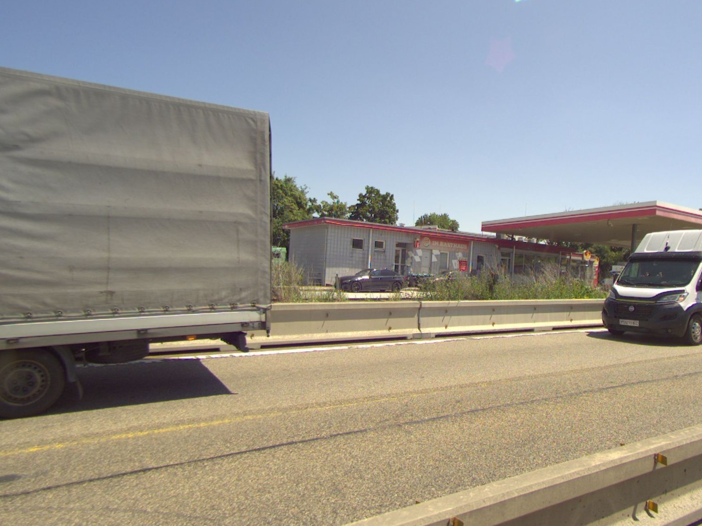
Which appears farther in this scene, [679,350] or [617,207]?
[617,207]

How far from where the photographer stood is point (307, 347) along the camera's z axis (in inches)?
333

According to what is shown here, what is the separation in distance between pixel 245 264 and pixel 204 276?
470 mm

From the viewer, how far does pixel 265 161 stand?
5.59 metres

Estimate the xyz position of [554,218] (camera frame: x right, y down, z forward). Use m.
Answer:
(14.68, -3.08, 32.28)

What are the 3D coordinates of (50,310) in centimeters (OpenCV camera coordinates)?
(-288, 44, 459)

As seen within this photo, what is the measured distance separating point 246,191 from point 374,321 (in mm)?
5097

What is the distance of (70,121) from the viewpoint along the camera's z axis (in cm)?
472

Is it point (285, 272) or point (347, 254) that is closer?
point (285, 272)

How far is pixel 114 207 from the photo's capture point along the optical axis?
4848mm

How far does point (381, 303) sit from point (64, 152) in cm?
651

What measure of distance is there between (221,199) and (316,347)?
3.93 metres

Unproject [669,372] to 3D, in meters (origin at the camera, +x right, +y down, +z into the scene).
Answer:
(4.79, 1.59, 6.59)

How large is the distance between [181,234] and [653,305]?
10.6 metres

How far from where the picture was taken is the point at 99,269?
15.7 feet

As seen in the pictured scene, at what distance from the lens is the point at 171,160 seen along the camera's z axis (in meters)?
5.10

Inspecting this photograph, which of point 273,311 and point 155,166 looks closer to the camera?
point 155,166

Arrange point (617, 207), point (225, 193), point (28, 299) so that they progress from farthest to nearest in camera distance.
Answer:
point (617, 207) → point (225, 193) → point (28, 299)

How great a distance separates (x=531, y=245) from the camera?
41230mm

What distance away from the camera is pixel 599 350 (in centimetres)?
851

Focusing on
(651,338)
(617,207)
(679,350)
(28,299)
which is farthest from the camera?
(617,207)

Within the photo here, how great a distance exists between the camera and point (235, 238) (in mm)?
5450

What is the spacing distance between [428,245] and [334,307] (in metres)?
27.5
